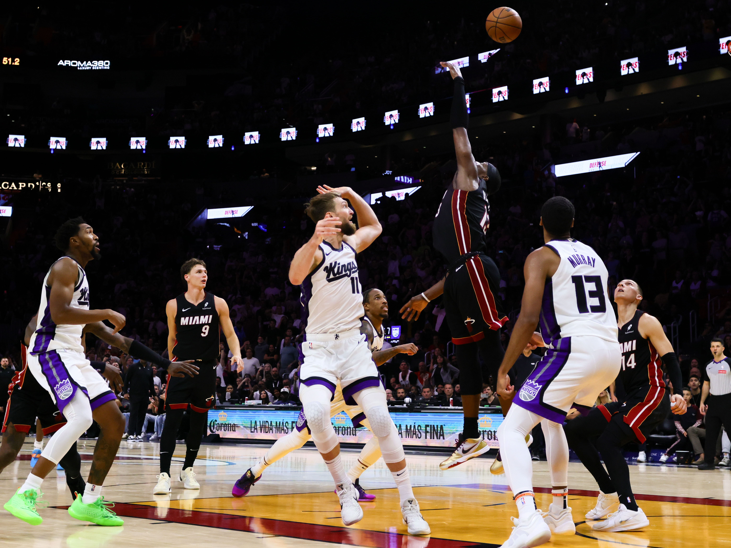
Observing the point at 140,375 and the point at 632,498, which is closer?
the point at 632,498

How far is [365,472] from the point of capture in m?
10.7

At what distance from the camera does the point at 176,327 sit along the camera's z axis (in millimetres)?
8126

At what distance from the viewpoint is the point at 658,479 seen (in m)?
9.72

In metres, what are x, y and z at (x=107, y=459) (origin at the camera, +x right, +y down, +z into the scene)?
(-1.82, 1.31, 5.46)

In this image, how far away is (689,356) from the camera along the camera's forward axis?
1559 cm

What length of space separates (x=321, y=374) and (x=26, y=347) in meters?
2.94

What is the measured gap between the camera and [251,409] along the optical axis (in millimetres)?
17015

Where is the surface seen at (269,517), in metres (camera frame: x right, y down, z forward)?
(-0.73, 1.84, 5.88)

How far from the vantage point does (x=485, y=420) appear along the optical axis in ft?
44.7

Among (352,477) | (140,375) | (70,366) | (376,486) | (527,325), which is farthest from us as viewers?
(140,375)

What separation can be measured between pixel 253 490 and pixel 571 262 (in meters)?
4.59

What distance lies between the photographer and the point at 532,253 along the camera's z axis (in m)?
4.85

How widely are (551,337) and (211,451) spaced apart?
1089cm

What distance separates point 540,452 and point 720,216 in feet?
28.0

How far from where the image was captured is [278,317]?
21837 millimetres

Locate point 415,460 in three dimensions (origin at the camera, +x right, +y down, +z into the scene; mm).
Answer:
(811, 3021, 12647)

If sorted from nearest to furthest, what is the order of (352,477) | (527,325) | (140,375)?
1. (527,325)
2. (352,477)
3. (140,375)

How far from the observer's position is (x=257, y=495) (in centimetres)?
744

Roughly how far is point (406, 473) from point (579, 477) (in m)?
5.30

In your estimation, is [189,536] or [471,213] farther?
[471,213]

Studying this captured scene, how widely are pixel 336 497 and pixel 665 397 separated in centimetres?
311

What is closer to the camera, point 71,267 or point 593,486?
point 71,267
